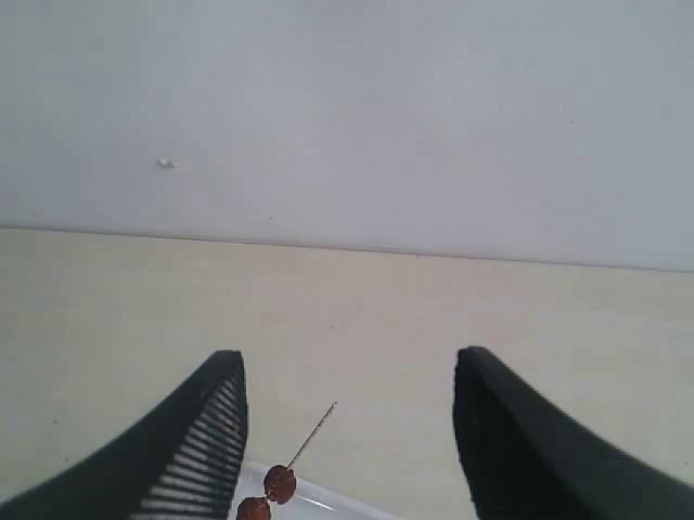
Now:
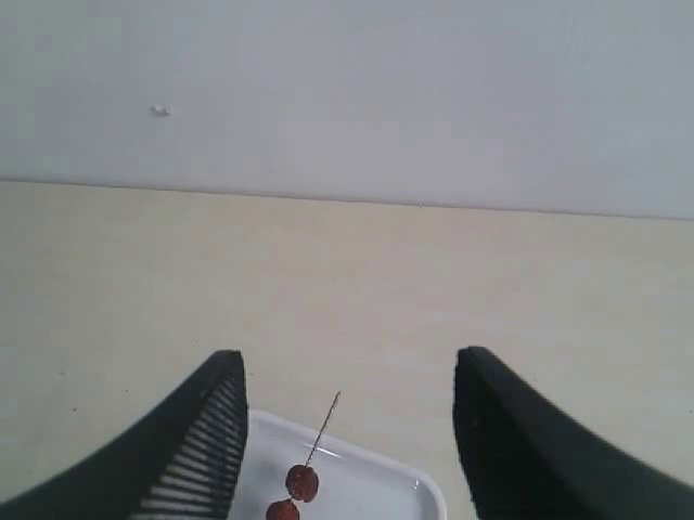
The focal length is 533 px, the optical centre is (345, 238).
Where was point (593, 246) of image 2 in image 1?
[588, 296]
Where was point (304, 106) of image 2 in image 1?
[304, 160]
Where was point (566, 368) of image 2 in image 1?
hidden
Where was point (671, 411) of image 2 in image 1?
[671, 464]
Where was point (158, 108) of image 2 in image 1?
[163, 162]
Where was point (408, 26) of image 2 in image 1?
[403, 88]
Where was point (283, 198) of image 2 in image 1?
[283, 247]
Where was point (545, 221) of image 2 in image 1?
[541, 271]
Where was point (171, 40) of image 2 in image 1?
[178, 98]
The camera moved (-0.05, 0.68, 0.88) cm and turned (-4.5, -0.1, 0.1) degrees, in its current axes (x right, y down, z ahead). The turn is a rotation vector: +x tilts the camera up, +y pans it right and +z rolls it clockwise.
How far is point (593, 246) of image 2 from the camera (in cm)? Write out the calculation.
In image 1: (588, 296)
Lens distortion: small
Corrected for the turn = (588, 296) rotated by (4.5, 0.1, -0.1) degrees = (588, 254)
Parallax in y = 254 - 246 = 8 px, too small to triangulate
Depth by eye ~ 48.2 cm
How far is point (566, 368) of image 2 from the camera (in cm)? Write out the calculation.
In image 1: hidden, so can't triangulate
Depth by eye ~ 42.9 cm
